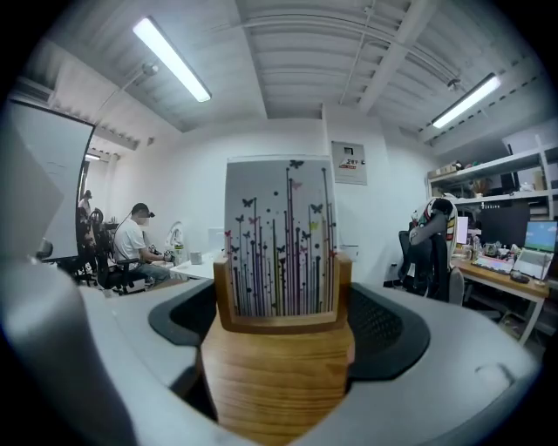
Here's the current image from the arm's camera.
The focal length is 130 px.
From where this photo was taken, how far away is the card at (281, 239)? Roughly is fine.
10 centimeters
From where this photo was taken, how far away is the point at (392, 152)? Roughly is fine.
168 centimeters
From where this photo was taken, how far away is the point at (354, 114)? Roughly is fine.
157 centimeters
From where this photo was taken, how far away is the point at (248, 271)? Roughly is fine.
10 centimeters
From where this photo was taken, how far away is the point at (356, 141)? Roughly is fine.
157 centimeters
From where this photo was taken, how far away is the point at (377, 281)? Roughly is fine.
158 centimeters
